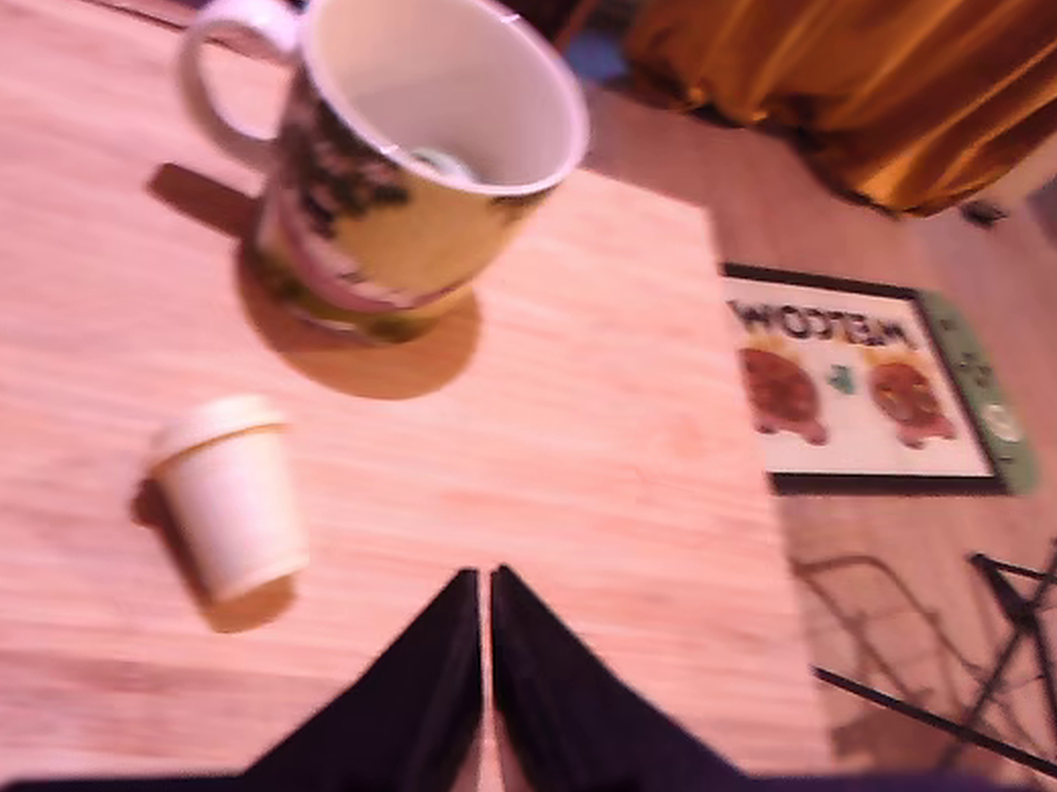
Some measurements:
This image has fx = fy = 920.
How broad is the capsule in inches? Answer in a sentence. -> From the image, the width of the capsule is estimated at 1.2 inches.
In terms of depth, which comes first from the camera: the capsule or the welcome mat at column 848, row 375? Answer in a sentence. -> In the comparison between the capsule and the welcome mat, the closer to the camera is the capsule.
What distance separates the welcome mat from the capsule at column 231, row 495 in inches? Answer in a sentence. -> The 3D distance between the welcome mat and the capsule comes to 63.3 inches.
